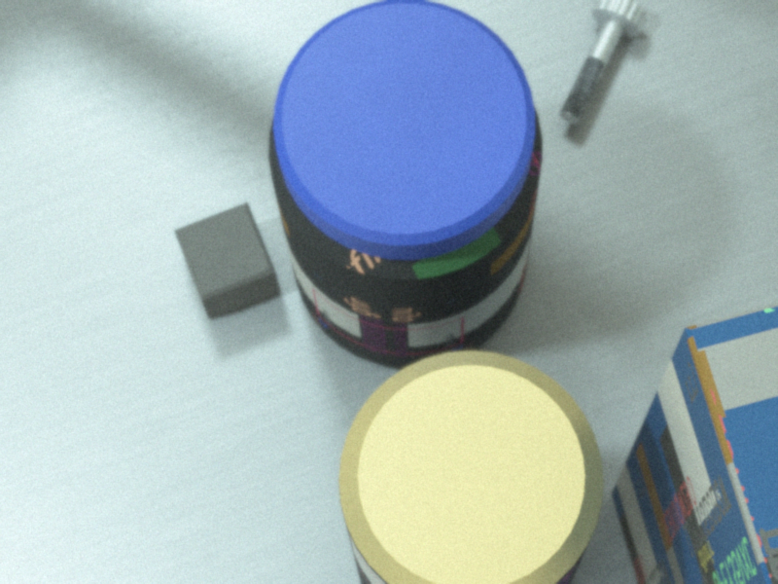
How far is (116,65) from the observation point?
0.593m

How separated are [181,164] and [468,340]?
0.098 meters

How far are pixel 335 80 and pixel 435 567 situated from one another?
0.115 m

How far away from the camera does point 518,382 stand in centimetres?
42.9

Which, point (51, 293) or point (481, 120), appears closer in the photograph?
point (481, 120)

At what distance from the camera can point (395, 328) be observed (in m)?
0.521

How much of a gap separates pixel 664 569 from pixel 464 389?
95 millimetres

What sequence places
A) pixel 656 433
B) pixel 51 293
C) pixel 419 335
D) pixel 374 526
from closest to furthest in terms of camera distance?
pixel 374 526 < pixel 656 433 < pixel 419 335 < pixel 51 293

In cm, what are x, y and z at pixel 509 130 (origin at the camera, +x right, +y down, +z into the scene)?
(2.6, -3.5, 46.6)

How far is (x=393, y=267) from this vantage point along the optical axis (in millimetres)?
477

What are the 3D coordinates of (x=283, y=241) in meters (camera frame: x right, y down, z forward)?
(-0.029, -0.014, 0.578)

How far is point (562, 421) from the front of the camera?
0.426 metres

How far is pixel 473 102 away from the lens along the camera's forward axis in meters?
0.468

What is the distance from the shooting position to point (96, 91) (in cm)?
59.1

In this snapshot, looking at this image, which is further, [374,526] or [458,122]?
[458,122]

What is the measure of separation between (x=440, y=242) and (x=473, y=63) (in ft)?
0.134

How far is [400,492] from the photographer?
423mm
